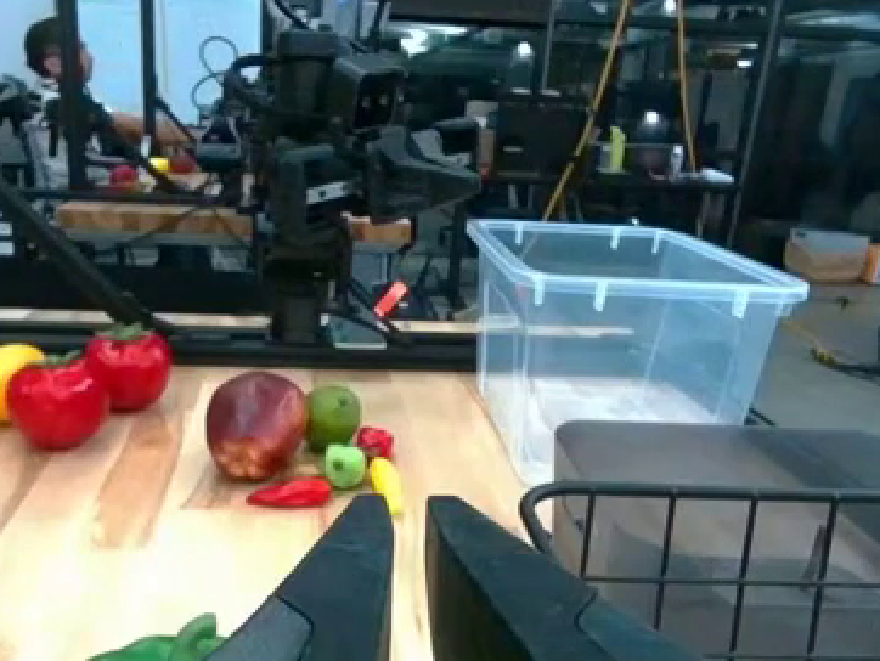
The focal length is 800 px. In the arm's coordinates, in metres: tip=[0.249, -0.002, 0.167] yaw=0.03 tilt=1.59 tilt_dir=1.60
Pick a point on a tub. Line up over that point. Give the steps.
Tub: pixel (623, 324)
Spot straight below the gripper: below the picture
Gap right in the picture ≈ 0.161 m
Gap up in the picture ≈ 0.379 m
Picture right, in the arm's axes = (cos(yaw), sin(yaw)) = (cos(0.03), sin(0.03)) = (1.000, 0.030)
Picture up, in the arm's axes = (-sin(yaw), cos(yaw)) = (-0.030, 1.000)
Move = gap right × picture right + gap up × picture up = 0.161 × (1.000, 0.030) + 0.379 × (-0.030, 1.000) = (0.150, 0.384) m
Goal = tip + move = (0.249, -0.002) + (0.150, 0.384) = (0.399, 0.382) m
Length of the move = √(0.150² + 0.384²) = 0.412 m
Lined up to begin with (within 0.02 m)? 0.412 ≥ 0.02, so no
